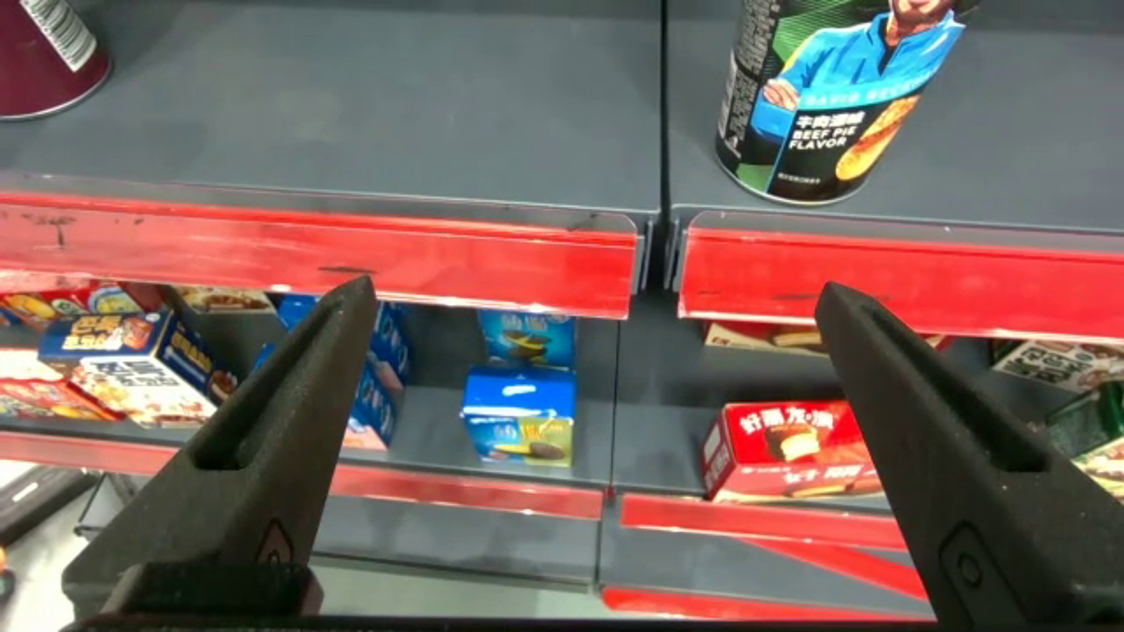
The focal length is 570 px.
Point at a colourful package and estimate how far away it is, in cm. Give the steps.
Position in the image: (520, 401)
Opposite edges: (462, 412), (574, 419)
Size in pixels = √((574 − 462)² + (419 − 412)²) = 112 px
Physical size ≈ 9.9 cm
Distance = focal length × physical size / size in pixels = 570 × 9.9 / 112 = 50.4 cm
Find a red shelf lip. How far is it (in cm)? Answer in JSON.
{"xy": [533, 499], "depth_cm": 60.6}
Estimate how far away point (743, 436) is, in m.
0.51
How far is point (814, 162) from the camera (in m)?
0.23
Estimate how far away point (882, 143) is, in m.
0.22
